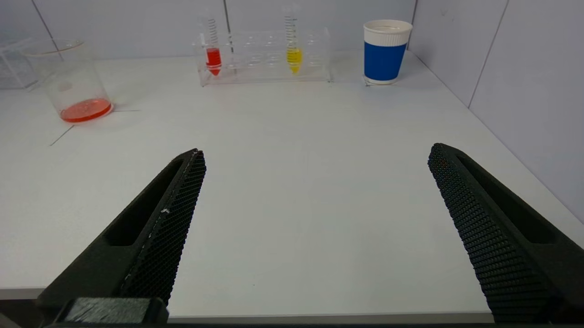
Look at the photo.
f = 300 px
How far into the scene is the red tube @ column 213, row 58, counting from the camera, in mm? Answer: Around 526 mm.
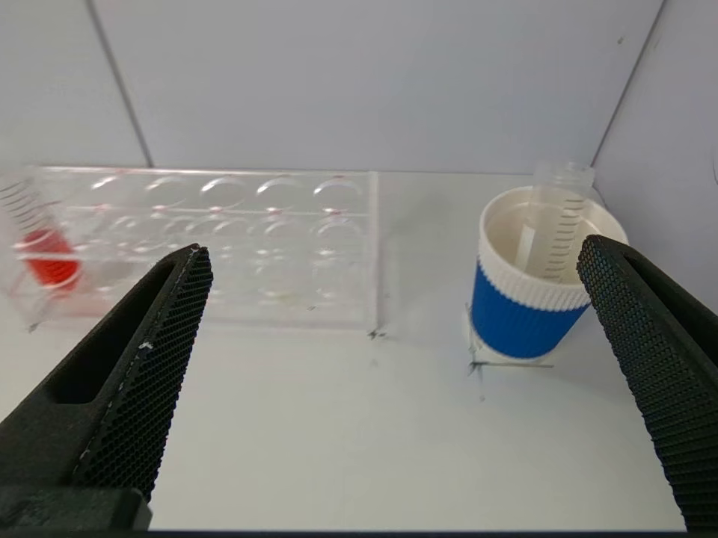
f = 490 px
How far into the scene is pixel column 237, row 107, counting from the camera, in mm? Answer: Around 401 mm.
